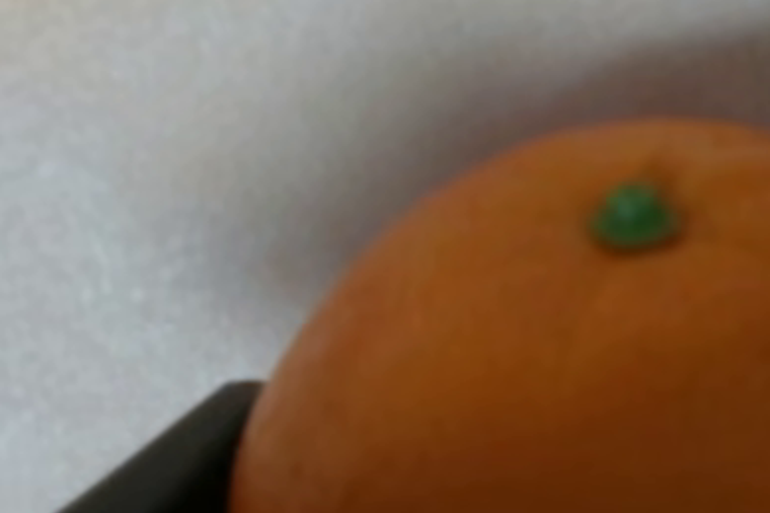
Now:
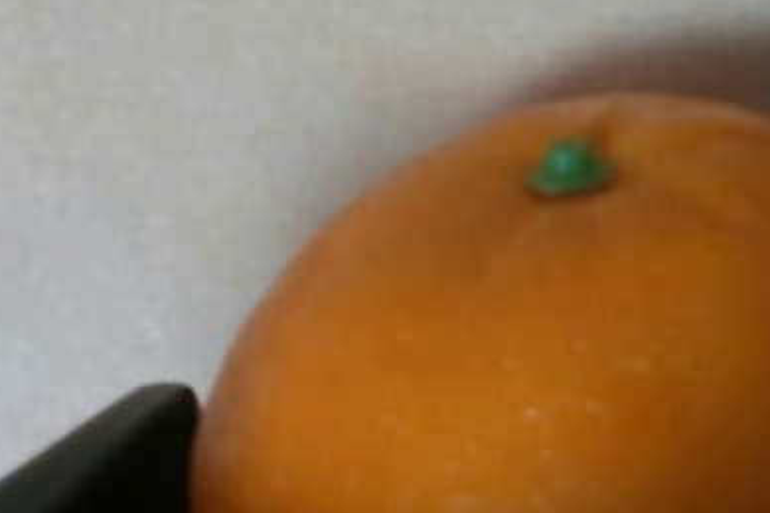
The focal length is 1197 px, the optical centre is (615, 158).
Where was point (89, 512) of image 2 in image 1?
on the gripper
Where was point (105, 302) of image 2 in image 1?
out of view
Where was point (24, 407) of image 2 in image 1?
out of view
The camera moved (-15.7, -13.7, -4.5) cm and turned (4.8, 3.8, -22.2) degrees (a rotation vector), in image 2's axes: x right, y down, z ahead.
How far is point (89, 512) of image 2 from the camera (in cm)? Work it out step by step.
In image 1: it moves with the camera, so can't triangulate
Depth by eye ≈ 8.9 cm
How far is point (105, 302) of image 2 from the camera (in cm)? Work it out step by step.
In image 1: out of view, so can't triangulate
Depth by eye ≈ 13.8 cm
